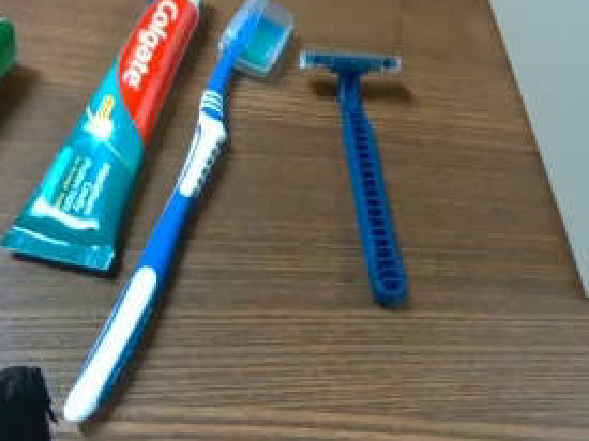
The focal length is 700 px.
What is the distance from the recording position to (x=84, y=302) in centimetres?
23.2

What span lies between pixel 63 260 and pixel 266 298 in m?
0.07

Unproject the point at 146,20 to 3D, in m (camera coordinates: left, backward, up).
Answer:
(0.057, -0.277, 0.079)

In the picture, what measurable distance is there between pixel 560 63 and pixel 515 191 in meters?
0.06

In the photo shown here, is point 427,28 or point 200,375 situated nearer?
point 200,375

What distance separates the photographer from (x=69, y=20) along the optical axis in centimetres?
30.0

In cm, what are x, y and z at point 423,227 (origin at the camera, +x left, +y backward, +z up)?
(-5.0, -26.5, -0.3)

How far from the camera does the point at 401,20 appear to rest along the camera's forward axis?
332mm

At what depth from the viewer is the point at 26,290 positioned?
23.2 cm

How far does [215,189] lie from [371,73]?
0.311 ft

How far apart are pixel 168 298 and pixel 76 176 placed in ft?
0.17

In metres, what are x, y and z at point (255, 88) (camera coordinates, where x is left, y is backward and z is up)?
(0.016, -0.292, 0.055)

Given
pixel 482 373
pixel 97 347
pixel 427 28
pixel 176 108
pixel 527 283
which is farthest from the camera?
pixel 427 28

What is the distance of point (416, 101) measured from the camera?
0.30 metres

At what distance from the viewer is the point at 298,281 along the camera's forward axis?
246 millimetres

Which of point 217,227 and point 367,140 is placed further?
point 367,140

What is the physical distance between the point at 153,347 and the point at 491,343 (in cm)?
11.3

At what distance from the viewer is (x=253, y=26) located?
0.967ft

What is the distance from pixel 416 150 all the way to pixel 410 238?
45mm

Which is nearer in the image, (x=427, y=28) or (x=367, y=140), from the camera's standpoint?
(x=367, y=140)

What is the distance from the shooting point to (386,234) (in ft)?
0.82

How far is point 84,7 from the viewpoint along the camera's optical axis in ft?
1.01

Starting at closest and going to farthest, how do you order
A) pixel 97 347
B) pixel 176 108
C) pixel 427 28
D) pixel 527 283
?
pixel 97 347 → pixel 527 283 → pixel 176 108 → pixel 427 28
